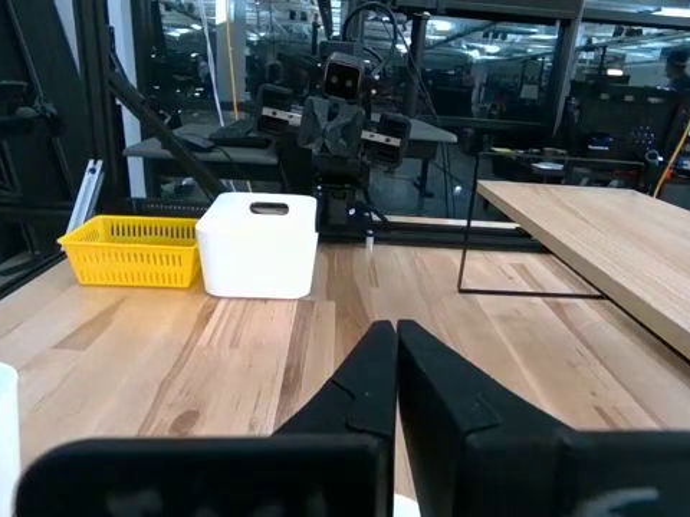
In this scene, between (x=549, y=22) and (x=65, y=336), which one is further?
(x=549, y=22)

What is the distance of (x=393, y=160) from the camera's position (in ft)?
1.941

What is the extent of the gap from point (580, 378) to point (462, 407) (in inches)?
17.29

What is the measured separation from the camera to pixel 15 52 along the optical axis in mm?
2573

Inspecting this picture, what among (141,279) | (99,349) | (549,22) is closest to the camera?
(99,349)

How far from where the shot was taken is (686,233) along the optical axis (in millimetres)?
392

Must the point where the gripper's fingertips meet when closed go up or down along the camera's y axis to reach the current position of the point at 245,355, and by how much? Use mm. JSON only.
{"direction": "down", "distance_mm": 73}

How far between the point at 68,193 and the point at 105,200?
8.598ft

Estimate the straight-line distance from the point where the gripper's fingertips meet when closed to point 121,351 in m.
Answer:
0.397

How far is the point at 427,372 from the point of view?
76 millimetres

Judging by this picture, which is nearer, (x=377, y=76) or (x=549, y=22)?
(x=377, y=76)

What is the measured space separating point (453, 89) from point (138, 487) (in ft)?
12.645

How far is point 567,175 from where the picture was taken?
2269mm

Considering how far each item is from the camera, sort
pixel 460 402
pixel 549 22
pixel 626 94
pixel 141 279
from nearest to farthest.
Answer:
1. pixel 460 402
2. pixel 141 279
3. pixel 626 94
4. pixel 549 22

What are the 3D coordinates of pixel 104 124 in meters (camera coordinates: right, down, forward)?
(-0.362, -0.203, 0.703)

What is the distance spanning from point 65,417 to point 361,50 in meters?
0.508

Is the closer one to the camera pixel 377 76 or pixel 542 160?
pixel 377 76

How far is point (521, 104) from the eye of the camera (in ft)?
11.761

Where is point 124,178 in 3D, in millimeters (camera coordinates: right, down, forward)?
(-356, -129, 754)

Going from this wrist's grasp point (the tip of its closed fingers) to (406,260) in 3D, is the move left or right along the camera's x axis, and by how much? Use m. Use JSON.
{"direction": "right", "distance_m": 0.080}

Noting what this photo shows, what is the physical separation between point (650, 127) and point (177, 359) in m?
2.470

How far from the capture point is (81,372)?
39.9 centimetres

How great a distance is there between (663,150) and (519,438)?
270.1cm

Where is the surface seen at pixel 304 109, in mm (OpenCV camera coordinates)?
(-48, -176, 551)

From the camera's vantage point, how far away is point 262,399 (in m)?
0.382

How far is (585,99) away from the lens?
2.092 metres

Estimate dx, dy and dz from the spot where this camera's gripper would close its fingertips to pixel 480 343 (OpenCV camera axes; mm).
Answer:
(132, 72, 382)
